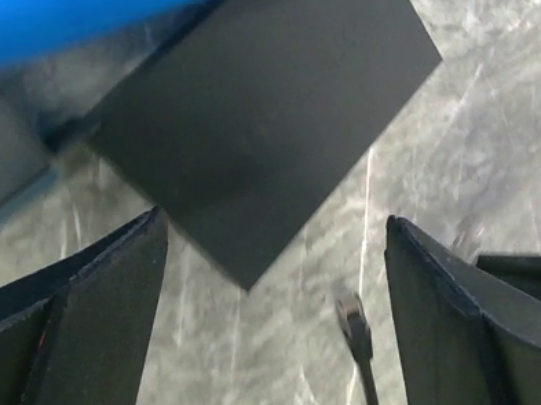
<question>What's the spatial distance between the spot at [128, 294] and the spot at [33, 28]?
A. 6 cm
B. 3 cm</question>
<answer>A</answer>
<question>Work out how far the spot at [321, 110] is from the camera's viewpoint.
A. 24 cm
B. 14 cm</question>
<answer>A</answer>
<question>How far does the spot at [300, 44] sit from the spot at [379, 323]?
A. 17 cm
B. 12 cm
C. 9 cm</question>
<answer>A</answer>
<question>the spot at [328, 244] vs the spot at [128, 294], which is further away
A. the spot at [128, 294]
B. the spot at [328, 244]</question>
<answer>B</answer>
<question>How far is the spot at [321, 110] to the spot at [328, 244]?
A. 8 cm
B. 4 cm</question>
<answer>A</answer>
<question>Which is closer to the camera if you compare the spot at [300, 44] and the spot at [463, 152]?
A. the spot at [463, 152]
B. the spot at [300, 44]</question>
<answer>B</answer>
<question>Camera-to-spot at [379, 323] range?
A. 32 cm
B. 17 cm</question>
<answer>A</answer>
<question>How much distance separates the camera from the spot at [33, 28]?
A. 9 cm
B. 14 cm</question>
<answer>A</answer>
